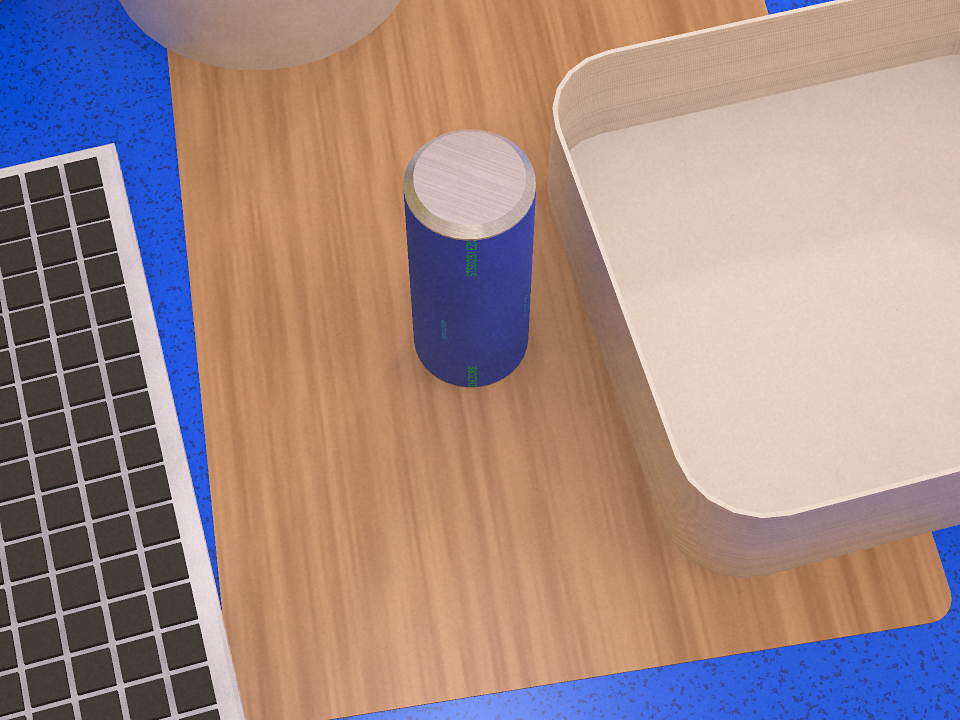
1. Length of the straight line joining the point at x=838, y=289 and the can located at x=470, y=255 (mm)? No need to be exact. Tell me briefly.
The distance separating the point at x=838, y=289 and the can located at x=470, y=255 is roughly 215 millimeters.
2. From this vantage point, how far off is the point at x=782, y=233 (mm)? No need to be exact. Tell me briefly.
The estimated depth of the point at x=782, y=233 from the camera is 820 millimeters.
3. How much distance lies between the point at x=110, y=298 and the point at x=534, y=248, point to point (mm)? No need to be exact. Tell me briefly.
Between the point at x=110, y=298 and the point at x=534, y=248, the distance is 201 millimeters.
